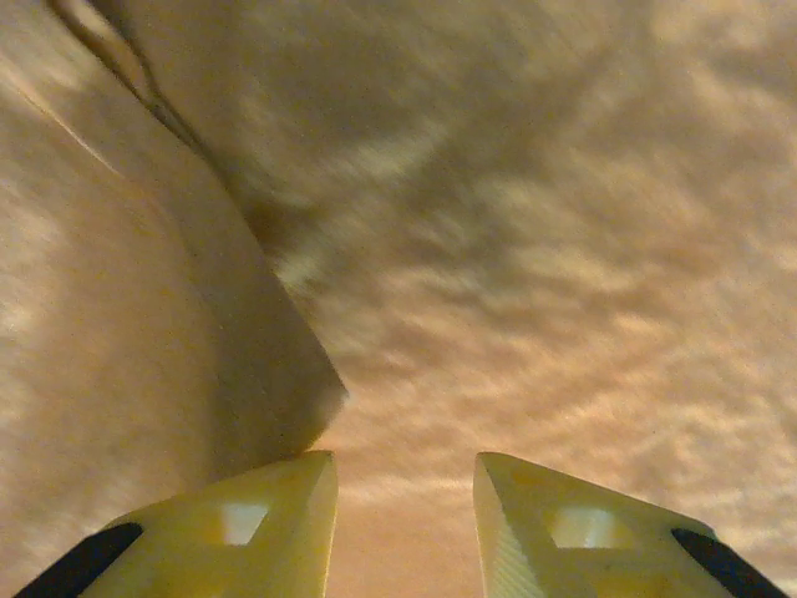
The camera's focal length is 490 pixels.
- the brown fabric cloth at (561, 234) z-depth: 112mm
